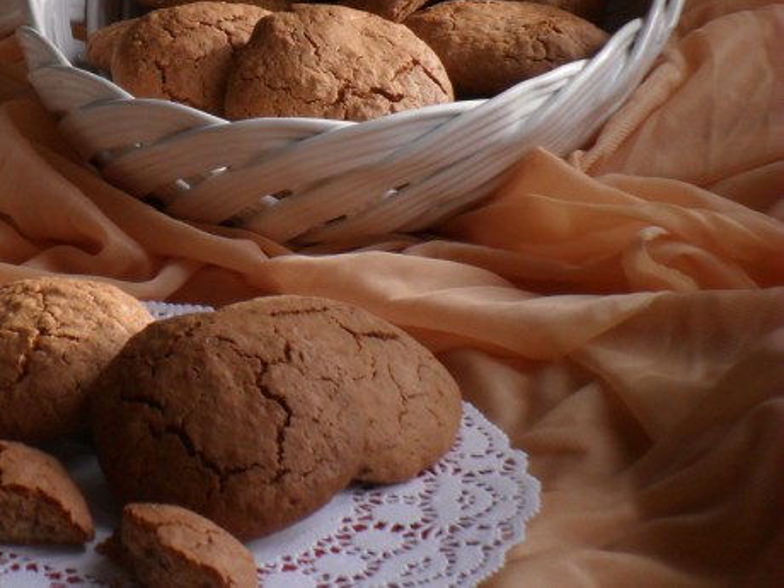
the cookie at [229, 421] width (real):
2.9 inches.
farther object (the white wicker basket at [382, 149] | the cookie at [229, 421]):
The white wicker basket.
